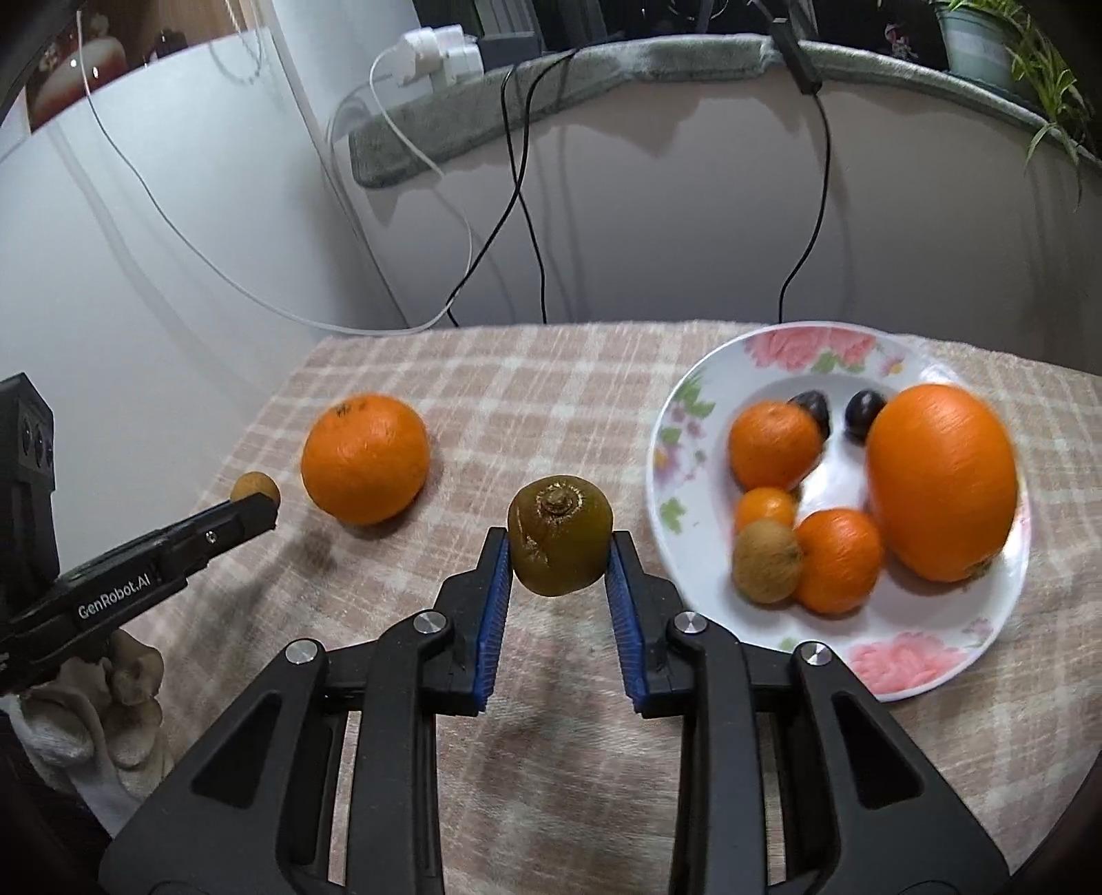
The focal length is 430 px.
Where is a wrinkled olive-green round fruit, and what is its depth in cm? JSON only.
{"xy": [560, 517], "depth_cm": 10.6}
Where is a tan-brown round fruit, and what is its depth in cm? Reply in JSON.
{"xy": [254, 482], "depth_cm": 16.8}
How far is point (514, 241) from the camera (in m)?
0.416
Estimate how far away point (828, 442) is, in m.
0.171
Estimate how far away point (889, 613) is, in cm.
11.1
